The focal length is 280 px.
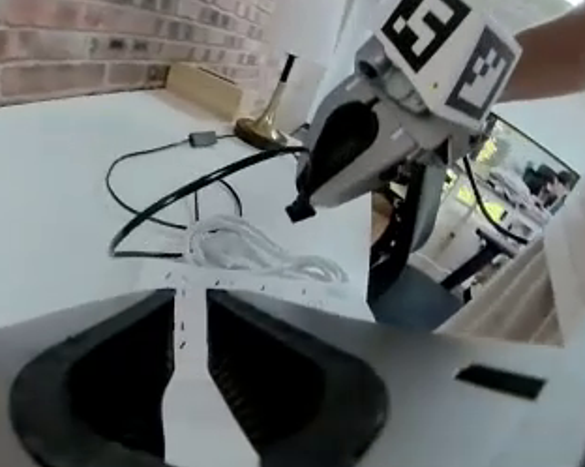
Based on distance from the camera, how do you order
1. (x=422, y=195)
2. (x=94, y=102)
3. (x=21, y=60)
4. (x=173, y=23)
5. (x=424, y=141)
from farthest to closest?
(x=422, y=195) > (x=173, y=23) > (x=94, y=102) > (x=21, y=60) > (x=424, y=141)

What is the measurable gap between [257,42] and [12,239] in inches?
47.75

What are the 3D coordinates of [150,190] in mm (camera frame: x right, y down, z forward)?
(-176, -50, 325)

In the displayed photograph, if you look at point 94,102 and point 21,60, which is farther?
point 94,102

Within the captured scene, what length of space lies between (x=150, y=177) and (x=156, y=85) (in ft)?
1.456

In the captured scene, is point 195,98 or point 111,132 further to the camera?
point 195,98

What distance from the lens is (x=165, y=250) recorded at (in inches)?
10.78

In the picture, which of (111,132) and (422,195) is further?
(422,195)

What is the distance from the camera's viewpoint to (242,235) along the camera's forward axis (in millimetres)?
291

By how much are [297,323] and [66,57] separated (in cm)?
55.2

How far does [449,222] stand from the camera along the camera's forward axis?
295.7 centimetres

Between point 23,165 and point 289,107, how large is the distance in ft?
8.025

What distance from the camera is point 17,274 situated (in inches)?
6.38

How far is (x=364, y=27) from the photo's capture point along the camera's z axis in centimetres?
314.6

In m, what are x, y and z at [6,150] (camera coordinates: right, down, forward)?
(-0.347, -0.083, 0.221)

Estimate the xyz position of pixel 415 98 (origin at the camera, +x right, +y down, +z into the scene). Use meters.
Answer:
(0.090, -0.086, 0.186)

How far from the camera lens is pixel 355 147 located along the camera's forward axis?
0.813 feet

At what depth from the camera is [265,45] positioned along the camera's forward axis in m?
1.144

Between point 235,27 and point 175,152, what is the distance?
696 mm

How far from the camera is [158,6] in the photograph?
0.441 meters

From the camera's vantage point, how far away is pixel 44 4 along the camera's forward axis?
8.52 inches

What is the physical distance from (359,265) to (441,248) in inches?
115.45

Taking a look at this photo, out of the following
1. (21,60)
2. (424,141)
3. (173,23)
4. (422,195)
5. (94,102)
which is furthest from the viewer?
(422,195)
